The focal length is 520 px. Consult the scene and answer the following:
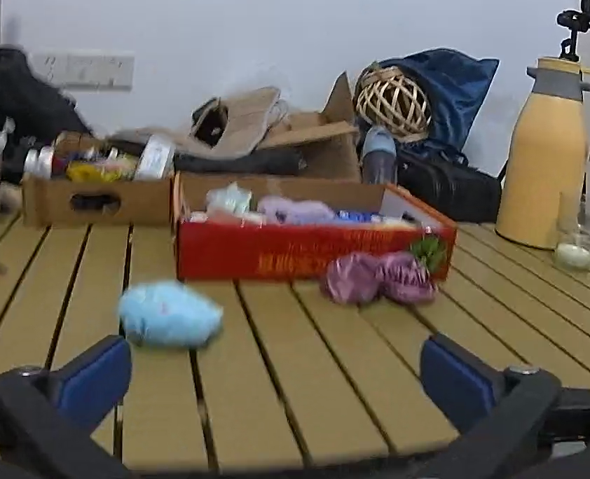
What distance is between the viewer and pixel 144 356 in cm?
41.3

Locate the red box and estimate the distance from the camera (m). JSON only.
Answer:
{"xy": [281, 253], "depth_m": 0.573}

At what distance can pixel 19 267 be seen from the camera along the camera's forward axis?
0.545 metres

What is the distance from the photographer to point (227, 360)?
1.402 feet

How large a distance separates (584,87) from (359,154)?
0.515 metres

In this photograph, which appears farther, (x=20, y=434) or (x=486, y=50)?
(x=486, y=50)

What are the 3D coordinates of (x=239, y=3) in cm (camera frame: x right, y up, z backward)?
(-14.0, 60.1, -123.7)

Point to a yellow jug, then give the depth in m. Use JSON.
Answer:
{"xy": [551, 160], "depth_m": 0.762}

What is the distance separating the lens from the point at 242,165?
33.52 inches

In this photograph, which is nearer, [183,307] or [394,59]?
[183,307]

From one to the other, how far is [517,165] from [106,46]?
0.986 metres

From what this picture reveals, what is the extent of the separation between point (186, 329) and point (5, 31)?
1.100 metres

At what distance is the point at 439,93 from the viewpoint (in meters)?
1.234

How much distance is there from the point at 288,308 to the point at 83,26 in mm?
1005

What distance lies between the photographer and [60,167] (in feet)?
2.334

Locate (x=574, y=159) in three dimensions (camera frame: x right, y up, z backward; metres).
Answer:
(0.455, 0.125, -0.758)

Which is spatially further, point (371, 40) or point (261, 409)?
point (371, 40)

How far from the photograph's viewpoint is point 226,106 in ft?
3.503

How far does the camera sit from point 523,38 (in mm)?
1477

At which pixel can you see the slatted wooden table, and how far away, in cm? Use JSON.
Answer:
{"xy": [316, 391], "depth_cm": 39.5}
